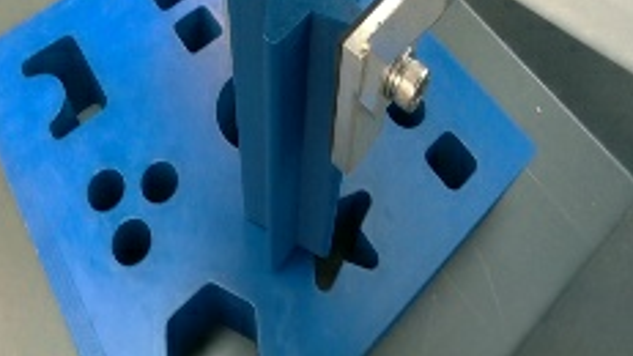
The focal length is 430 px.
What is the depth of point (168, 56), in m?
0.244
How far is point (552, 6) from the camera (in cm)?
7.0
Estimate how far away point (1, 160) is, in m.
0.215
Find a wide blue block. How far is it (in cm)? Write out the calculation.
Pixel: (168, 272)
Edge pixels: (30, 19), (363, 352)
Size in pixels = sqrt((363 - 30)^2 + (352 - 19)^2) = 471 px
Actual size: about 23.4 cm
Distance from the camera = focal length * actual size / size in pixels = 430 * 23.4 / 471 = 21.4 cm
